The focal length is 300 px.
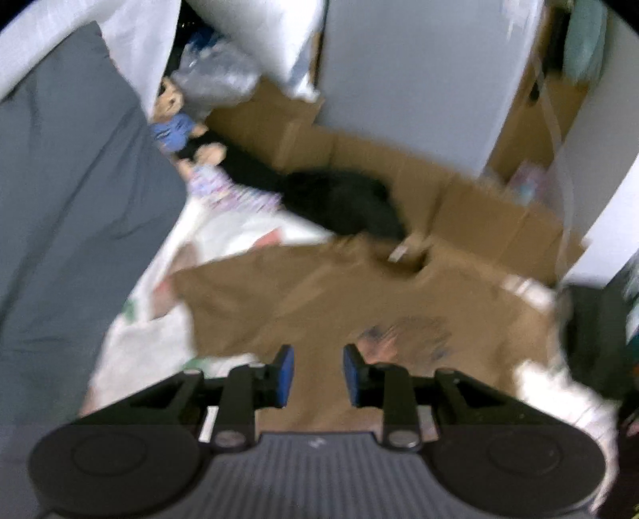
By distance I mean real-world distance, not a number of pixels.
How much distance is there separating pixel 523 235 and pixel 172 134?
0.879m

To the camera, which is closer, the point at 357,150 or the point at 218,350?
the point at 218,350

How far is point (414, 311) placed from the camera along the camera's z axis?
57.7 centimetres

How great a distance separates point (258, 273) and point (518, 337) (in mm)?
580

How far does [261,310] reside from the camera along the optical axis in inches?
20.47

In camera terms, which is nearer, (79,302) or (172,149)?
(79,302)

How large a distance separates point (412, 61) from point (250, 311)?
0.604 m

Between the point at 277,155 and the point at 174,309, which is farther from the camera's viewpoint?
the point at 277,155

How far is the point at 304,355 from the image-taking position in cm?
49.1

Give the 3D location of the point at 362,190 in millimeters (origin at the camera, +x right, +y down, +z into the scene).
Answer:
(104, -207, 647)

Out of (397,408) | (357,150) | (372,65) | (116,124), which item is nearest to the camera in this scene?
(397,408)

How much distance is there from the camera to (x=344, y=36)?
467 millimetres

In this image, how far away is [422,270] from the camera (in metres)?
0.631

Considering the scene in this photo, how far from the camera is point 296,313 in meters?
0.534

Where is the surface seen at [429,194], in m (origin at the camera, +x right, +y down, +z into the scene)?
(0.277, -0.214, 0.672)

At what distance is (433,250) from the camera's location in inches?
27.75

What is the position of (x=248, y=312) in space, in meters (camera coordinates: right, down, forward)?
(-0.121, 0.055, 0.514)

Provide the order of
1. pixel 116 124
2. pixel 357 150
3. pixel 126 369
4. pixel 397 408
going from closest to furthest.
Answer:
1. pixel 397 408
2. pixel 116 124
3. pixel 126 369
4. pixel 357 150

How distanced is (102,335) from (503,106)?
92.8 centimetres

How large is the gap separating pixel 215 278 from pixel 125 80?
407mm

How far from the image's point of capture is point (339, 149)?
66.9cm

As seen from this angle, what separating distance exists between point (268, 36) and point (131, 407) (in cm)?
63.4

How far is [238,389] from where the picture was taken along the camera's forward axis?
80 millimetres
